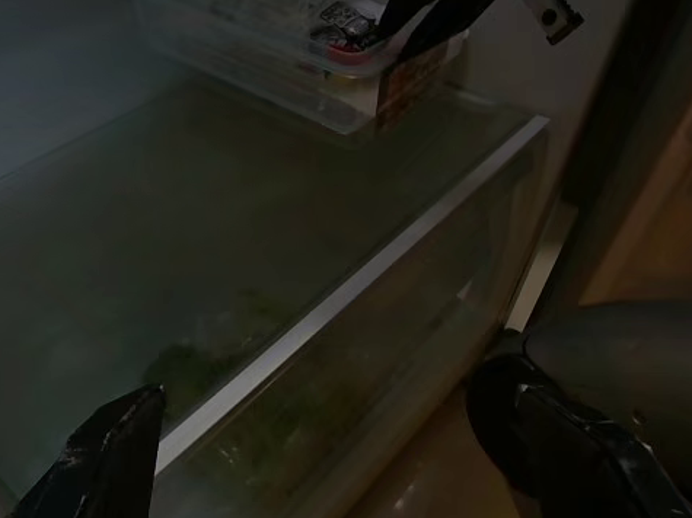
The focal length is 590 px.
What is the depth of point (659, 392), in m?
0.26
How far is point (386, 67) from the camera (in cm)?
42.5
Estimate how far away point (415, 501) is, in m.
0.65
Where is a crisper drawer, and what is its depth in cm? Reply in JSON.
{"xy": [190, 236], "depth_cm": 44.4}
